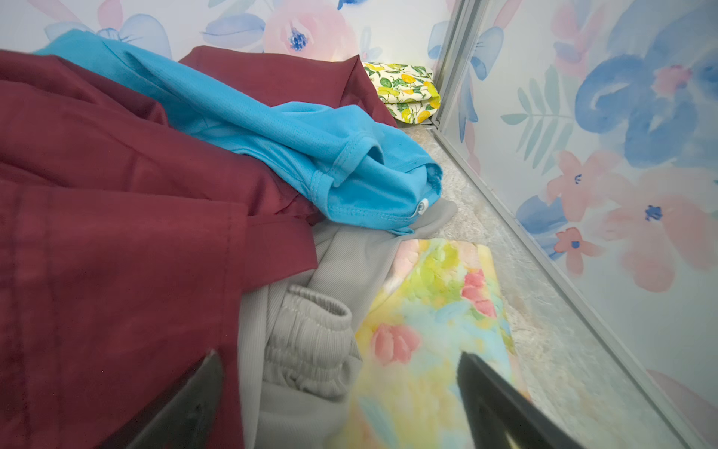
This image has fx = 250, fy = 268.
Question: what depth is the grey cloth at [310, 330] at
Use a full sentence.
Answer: The camera is separated from the grey cloth at [310, 330] by 12.1 centimeters.

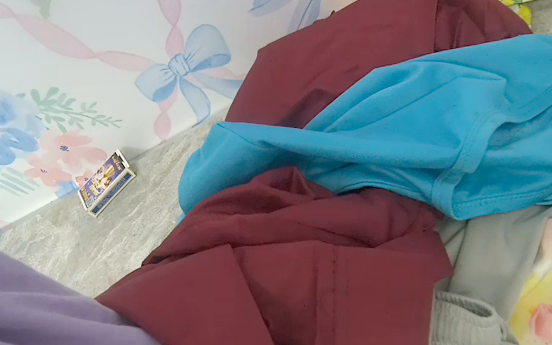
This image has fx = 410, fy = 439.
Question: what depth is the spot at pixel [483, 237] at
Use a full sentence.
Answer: The camera is separated from the spot at pixel [483, 237] by 31.2 centimeters.

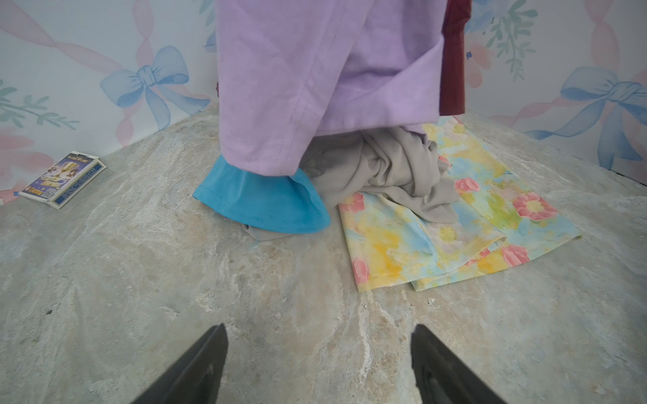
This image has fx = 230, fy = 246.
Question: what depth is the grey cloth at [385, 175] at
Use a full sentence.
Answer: The camera is separated from the grey cloth at [385, 175] by 30.2 centimeters.

